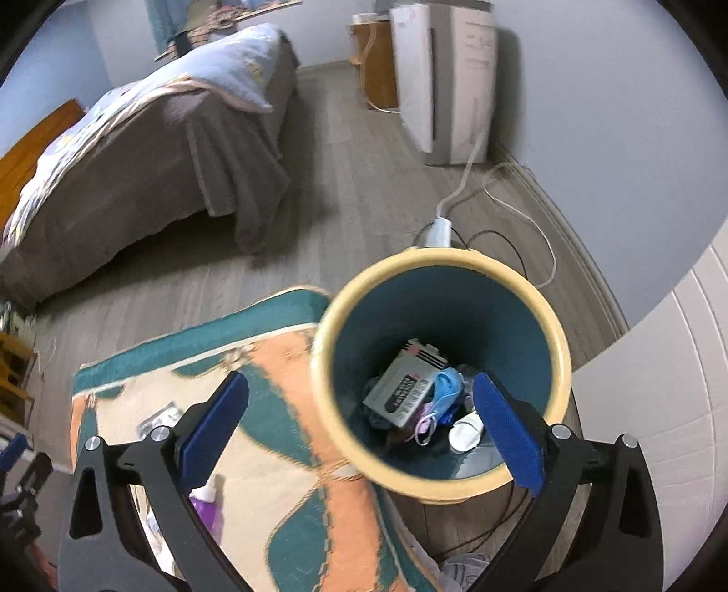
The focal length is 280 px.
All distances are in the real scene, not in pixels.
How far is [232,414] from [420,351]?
35.6 cm

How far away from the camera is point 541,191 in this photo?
635mm

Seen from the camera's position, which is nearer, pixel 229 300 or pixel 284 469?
pixel 284 469

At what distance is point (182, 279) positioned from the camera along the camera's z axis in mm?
712

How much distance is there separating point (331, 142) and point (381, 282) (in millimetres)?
971

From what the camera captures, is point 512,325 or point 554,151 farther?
point 554,151

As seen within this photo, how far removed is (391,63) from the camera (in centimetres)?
97.8

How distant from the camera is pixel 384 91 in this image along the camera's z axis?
1126 mm

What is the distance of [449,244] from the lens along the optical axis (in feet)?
1.872

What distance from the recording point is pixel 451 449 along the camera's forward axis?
35.9 centimetres

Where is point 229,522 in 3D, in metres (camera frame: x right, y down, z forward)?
(-0.136, 0.233, 0.195)

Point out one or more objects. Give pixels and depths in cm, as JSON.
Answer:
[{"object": "carton", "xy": [403, 390], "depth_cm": 38.5}]

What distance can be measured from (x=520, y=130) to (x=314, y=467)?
3.112ft

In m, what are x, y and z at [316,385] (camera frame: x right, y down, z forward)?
(-0.039, 0.078, 0.241)

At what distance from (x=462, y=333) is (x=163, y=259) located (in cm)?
93.0

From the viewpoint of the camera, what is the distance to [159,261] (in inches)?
30.63

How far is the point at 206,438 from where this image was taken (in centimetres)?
6.9

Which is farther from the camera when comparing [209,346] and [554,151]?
[554,151]
